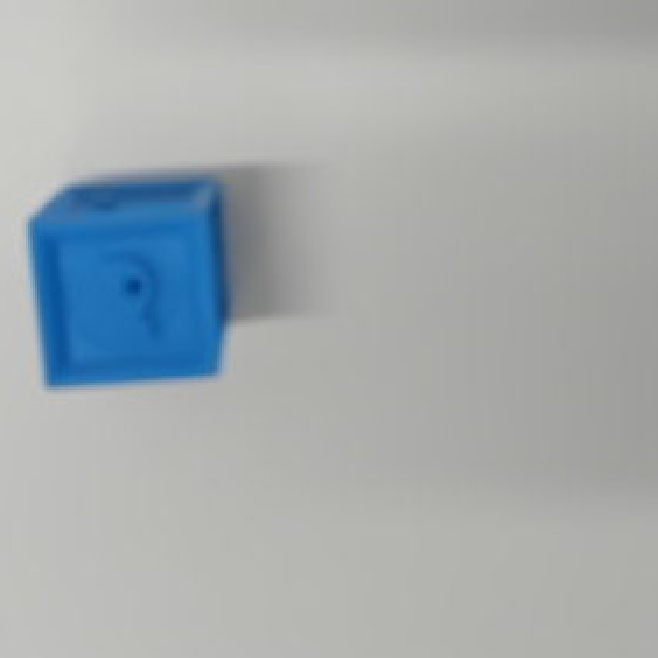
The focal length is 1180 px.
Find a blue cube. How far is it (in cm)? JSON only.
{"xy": [127, 255], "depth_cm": 35.9}
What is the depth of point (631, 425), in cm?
42.7
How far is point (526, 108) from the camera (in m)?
0.402
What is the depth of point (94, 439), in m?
0.419
